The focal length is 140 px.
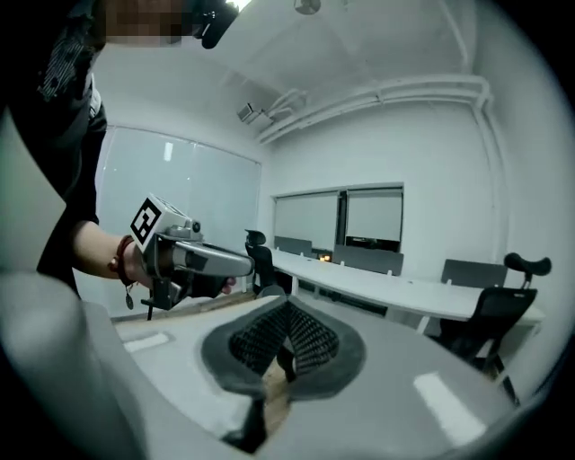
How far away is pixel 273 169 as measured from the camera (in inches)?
101.77

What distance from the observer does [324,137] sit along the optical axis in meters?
1.830

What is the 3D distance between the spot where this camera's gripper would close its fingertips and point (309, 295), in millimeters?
2295

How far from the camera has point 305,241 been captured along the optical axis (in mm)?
1989

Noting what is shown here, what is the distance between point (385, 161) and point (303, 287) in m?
2.322

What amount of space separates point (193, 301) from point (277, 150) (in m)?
3.073

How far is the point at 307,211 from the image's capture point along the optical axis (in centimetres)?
220.5

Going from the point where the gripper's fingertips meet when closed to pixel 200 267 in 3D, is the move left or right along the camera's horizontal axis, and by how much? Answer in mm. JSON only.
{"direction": "left", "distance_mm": 101}

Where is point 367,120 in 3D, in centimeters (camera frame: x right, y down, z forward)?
(107.2, -145.6, 139.1)

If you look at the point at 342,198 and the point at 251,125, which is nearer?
the point at 342,198

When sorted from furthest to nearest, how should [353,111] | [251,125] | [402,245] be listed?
[251,125] → [353,111] → [402,245]

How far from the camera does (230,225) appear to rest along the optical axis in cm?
209.8

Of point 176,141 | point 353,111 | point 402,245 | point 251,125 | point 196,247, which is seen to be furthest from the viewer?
point 251,125

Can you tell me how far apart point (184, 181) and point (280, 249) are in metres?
1.826

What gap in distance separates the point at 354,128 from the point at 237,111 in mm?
1975

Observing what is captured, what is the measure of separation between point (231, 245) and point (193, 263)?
7.067 feet

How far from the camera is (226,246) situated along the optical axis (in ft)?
6.784

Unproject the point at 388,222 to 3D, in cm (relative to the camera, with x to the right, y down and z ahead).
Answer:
(124.3, -7.2, 144.8)

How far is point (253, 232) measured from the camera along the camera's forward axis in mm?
1454

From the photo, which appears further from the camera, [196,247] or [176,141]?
[176,141]

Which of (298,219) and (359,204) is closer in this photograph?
(359,204)

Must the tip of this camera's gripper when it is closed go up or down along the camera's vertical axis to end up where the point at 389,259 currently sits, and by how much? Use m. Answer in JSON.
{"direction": "down", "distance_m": 0.278}

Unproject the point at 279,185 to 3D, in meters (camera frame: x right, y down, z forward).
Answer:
(-0.150, -0.796, 2.453)

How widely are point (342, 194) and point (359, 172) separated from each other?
1.319 ft

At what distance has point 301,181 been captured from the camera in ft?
6.964

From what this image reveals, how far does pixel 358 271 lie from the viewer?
4.499ft

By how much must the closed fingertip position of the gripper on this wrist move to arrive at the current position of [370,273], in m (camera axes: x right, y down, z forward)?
(0.909, 0.443, 1.197)
